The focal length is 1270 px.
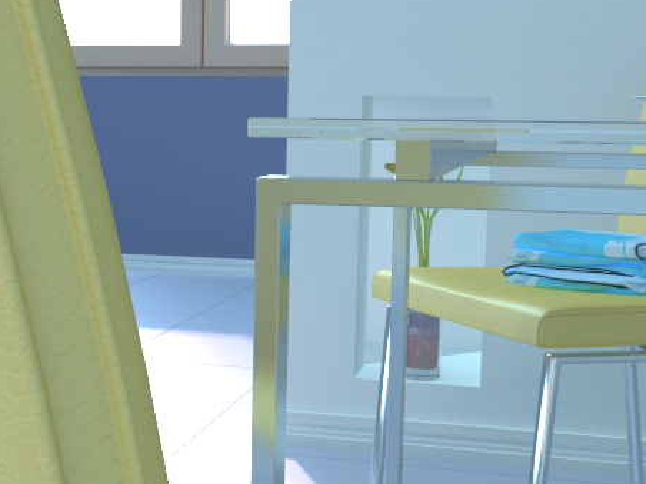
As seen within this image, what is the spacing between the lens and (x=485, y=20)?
2.14 meters

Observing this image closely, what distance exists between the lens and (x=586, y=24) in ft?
6.93

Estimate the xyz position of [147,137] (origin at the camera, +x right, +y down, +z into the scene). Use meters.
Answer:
(-0.63, -0.38, 4.56)

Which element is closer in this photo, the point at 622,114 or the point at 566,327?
the point at 566,327

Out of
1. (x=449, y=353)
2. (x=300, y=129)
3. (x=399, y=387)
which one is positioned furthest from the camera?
(x=449, y=353)

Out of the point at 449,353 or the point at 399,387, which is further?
the point at 449,353

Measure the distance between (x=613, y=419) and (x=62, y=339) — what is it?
2.05m

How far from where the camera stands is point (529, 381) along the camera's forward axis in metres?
2.18

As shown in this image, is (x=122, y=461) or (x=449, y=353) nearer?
(x=122, y=461)

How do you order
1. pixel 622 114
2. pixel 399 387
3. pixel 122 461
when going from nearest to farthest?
pixel 122 461 → pixel 399 387 → pixel 622 114

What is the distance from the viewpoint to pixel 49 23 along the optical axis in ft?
0.66

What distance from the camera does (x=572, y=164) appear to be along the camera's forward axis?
53.5 inches

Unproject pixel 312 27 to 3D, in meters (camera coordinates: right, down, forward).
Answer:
(-0.02, -0.37, 2.19)

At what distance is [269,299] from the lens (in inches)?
30.7

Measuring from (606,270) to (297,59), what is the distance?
0.81 metres

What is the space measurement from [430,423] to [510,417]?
0.44 feet

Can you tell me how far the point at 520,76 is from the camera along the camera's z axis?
214 centimetres

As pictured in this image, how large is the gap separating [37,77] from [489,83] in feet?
6.54

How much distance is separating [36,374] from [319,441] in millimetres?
2078

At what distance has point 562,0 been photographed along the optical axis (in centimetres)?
211

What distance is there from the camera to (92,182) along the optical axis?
206 mm

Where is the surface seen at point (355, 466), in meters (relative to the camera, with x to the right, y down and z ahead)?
(0.05, 0.38, 2.15)

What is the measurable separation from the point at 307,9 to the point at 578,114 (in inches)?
19.0
